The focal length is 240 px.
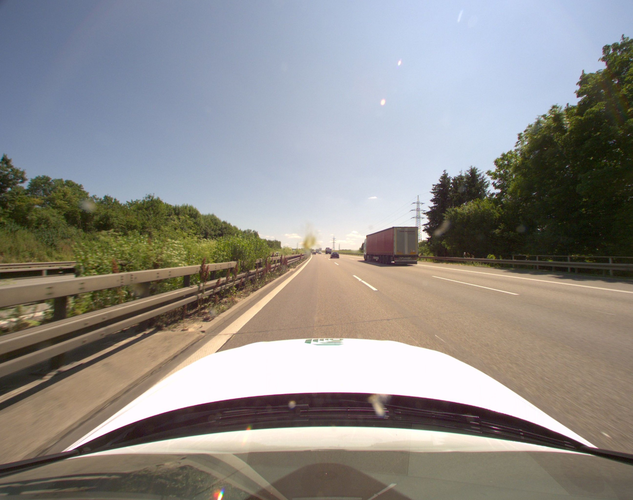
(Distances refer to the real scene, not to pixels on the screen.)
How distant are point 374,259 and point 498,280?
72.3ft

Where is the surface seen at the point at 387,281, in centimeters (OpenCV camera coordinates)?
(332, 164, 1189)

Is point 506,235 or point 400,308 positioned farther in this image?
point 506,235

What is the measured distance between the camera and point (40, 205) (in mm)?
24913

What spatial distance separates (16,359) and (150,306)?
1554 millimetres

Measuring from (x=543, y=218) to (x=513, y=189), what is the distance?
3.53m

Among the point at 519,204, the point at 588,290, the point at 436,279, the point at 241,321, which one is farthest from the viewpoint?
the point at 519,204

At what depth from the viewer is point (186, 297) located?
16.1ft

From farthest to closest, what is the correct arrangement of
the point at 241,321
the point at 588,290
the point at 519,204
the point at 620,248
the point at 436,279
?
the point at 519,204, the point at 620,248, the point at 436,279, the point at 588,290, the point at 241,321

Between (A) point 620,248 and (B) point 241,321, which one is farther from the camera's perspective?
(A) point 620,248

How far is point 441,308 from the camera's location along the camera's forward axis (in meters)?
6.35

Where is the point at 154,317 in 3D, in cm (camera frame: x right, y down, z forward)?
(-273, 112, 389)

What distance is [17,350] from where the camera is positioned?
2123 mm

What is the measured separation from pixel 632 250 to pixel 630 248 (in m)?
0.70

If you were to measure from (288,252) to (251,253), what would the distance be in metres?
19.7

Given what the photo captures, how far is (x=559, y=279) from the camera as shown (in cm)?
1192

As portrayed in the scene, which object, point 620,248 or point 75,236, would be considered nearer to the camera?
point 620,248

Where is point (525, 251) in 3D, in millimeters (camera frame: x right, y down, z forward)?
(18225, 220, 21068)

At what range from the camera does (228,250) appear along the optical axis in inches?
310

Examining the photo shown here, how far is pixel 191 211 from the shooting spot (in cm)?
5556

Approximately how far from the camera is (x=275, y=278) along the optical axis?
12.6 meters

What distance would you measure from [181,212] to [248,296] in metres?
53.5

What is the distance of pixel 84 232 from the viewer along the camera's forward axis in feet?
103
